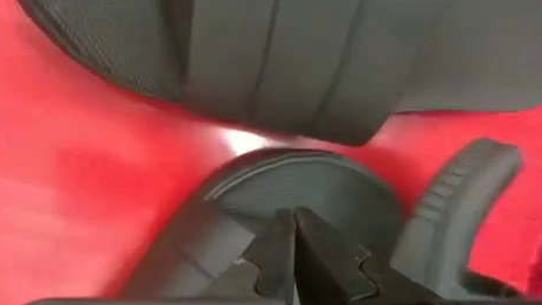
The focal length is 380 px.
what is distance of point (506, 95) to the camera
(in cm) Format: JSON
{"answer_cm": 19.6}
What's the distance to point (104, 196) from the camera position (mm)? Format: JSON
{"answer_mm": 174}
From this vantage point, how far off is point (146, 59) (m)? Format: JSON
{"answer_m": 0.129}
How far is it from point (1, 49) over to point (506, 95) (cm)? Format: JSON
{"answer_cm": 23.7}
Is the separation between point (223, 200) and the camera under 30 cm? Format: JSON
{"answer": true}
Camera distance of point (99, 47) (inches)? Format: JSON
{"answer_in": 4.8}
